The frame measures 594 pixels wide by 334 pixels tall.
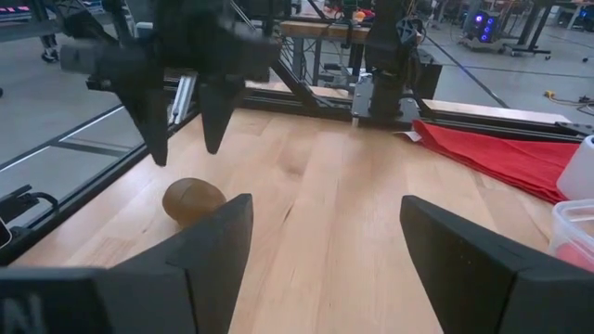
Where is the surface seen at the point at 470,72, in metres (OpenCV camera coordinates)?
(2.223, -1.156, 3.812)

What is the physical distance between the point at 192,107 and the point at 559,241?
1.906 feet

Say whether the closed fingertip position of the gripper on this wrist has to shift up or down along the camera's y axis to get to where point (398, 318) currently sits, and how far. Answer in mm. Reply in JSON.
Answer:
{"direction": "down", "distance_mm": 110}

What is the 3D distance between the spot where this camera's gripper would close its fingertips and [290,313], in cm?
17.5

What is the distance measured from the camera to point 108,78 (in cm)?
20.0

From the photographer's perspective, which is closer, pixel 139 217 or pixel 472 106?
pixel 139 217

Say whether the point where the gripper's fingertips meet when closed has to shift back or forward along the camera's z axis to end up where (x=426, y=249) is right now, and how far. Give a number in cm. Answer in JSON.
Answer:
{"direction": "back", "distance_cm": 2.0}

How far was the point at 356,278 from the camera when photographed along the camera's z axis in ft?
0.920

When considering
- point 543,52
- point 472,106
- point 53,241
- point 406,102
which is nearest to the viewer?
point 53,241

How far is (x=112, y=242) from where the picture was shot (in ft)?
0.986

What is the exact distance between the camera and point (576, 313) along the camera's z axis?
0.047 m

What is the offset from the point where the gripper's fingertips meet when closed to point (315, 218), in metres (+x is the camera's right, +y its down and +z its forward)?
(0.012, 0.045, 0.237)

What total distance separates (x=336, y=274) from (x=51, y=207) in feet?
1.040

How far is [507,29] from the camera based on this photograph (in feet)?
15.630

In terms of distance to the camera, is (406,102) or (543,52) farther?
(543,52)

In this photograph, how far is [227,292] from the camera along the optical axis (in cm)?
8.5

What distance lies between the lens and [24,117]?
2393 mm

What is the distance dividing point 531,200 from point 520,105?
320.6 centimetres

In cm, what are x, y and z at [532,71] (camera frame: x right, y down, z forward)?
(319.1, -123.4, 402.0)

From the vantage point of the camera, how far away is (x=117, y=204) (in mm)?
349

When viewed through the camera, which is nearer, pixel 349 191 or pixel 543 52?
pixel 349 191

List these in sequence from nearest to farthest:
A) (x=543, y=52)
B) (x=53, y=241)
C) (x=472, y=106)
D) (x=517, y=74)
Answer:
(x=53, y=241) → (x=472, y=106) → (x=517, y=74) → (x=543, y=52)

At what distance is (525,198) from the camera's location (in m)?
0.398

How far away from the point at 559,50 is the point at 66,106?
683.8 centimetres

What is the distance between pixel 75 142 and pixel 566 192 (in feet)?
8.412

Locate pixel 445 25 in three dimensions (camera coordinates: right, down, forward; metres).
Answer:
(2.561, -2.367, 5.127)
